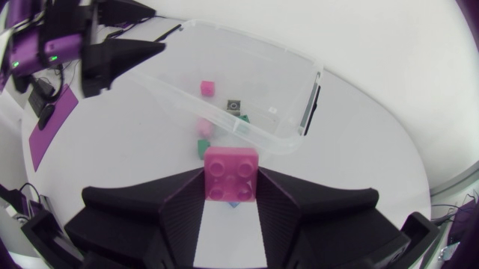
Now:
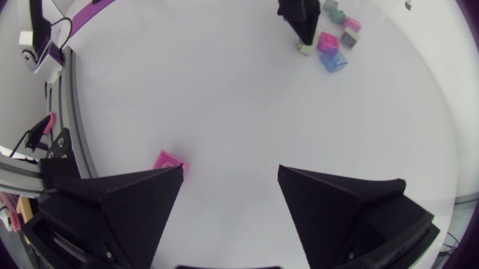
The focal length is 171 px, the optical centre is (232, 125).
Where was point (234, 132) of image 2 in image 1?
out of view
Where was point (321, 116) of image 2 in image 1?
[231, 247]
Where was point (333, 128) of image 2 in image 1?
[242, 252]
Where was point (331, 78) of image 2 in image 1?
[236, 212]
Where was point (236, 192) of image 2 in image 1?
out of view
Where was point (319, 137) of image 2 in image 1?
[232, 260]
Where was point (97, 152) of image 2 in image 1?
out of view
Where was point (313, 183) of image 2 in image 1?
on the gripper
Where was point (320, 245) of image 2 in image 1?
on the gripper
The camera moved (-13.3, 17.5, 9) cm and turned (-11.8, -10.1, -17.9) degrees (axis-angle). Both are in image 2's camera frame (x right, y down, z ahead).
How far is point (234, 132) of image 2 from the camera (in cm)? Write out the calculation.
In image 1: out of view, so can't triangulate
Estimated depth ≈ 20.1 cm
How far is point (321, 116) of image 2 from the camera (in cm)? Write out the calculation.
In image 1: (231, 247)
Lens distortion: too large to triangulate
Estimated depth ≈ 20.5 cm
